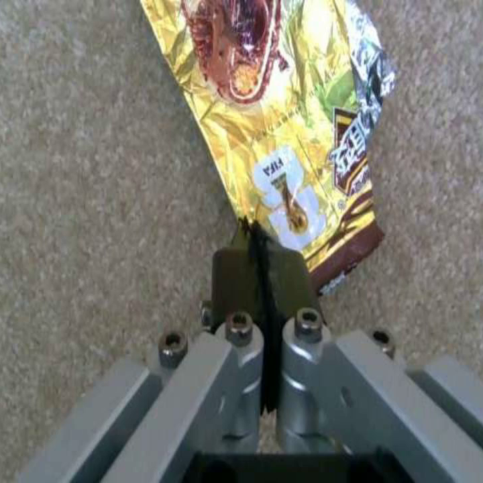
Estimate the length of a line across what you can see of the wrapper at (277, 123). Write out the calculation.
Physical span ≈ 7.6 cm
Edges: (211, 154), (393, 71)
Span in the image = √((393 − 211)² + (154 − 71)²) = 200 px
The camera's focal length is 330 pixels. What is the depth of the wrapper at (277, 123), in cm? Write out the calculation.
Distance from the camera = focal length × physical span ÷ span in the image = 330 × 7.6 ÷ 200 = 12.5 cm
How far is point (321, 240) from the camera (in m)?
0.13
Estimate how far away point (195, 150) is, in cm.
14.0
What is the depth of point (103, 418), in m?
0.07
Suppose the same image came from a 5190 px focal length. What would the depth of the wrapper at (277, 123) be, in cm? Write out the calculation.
Distance from the camera = focal length × physical span ÷ span in the image = 5190 × 7.6 ÷ 200 = 197.2 cm
